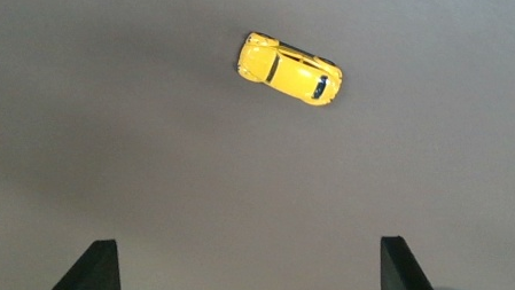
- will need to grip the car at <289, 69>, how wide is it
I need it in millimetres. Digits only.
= 43
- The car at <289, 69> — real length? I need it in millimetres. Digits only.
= 102
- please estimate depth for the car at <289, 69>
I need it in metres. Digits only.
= 0.423
